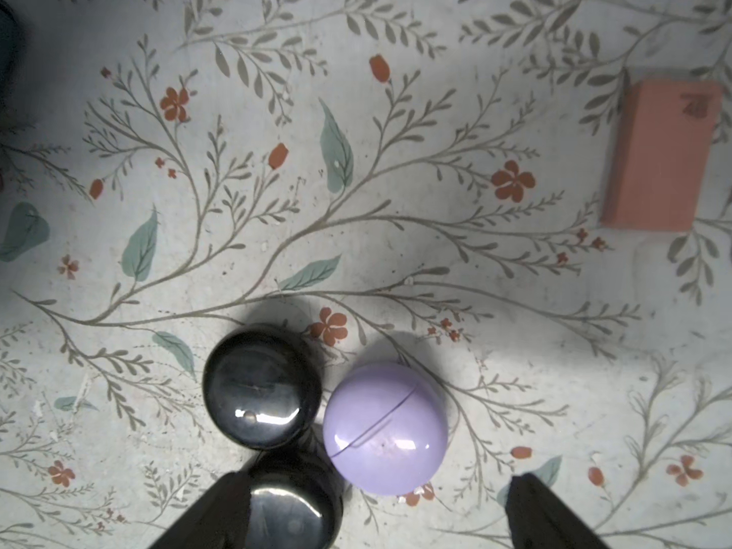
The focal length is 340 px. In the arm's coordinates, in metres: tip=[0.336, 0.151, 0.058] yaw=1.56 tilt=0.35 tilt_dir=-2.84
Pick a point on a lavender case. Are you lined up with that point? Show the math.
Lavender case: at (385, 427)
Spot straight below the gripper: (393, 433)
Offset right in the picture: about -0.003 m
Offset up in the picture: about 0.002 m
Picture right, in the arm's axes = (cos(yaw), sin(yaw)) = (cos(1.56), sin(1.56)) = (0.011, 1.000)
Picture up, in the arm's axes = (-sin(yaw), cos(yaw)) = (-1.000, 0.011)
Move = offset right * picture right + offset up * picture up = -0.003 * (0.011, 1.000) + 0.002 * (-1.000, 0.011) = (-0.002, -0.003) m
New position = tip + move = (0.336, 0.151) + (-0.002, -0.003) = (0.334, 0.148) m
Distance to move = sqrt((-0.002)^2 + (-0.003)^2) = 0.004 m
Lined up (within 0.02 m)? 0.004 < 0.02, so yes
